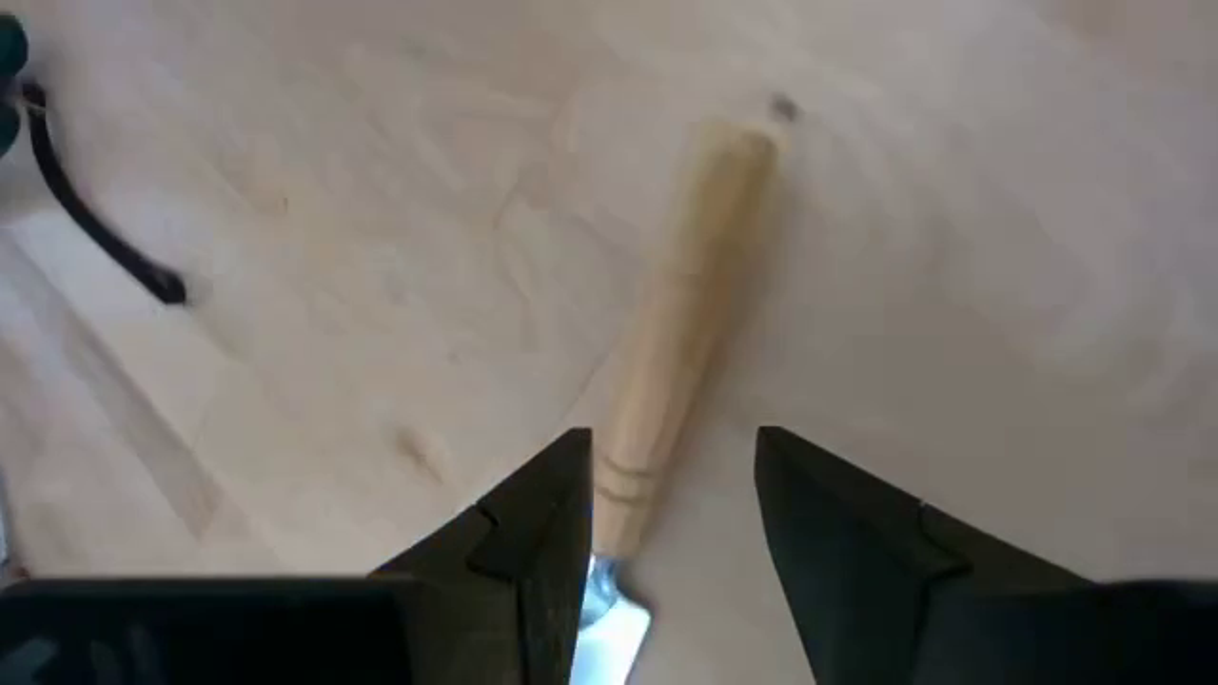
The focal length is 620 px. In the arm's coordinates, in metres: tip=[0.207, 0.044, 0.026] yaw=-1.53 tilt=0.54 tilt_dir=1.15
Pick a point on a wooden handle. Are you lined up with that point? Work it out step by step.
Wooden handle: pixel (678, 343)
Spot straight below the gripper: (721, 417)
Gap right in the picture ≈ -0.008 m
Gap up in the picture ≈ 0.016 m
Picture right, in the arm's axes = (cos(yaw), sin(yaw)) = (cos(-1.53), sin(-1.53)) = (0.041, -0.999)
Picture up, in the arm's axes = (-sin(yaw), cos(yaw)) = (0.999, 0.041)
Move = gap right × picture right + gap up × picture up = -0.008 × (0.041, -0.999) + 0.016 × (0.999, 0.041) = (0.016, 0.009) m
Target = tip + move = (0.207, 0.044) + (0.016, 0.009) = (0.223, 0.053) m
Length of the move = √(0.016² + 0.009²) = 0.018 m
Lined up (within 0.02 m)? 0.018 < 0.02, so yes
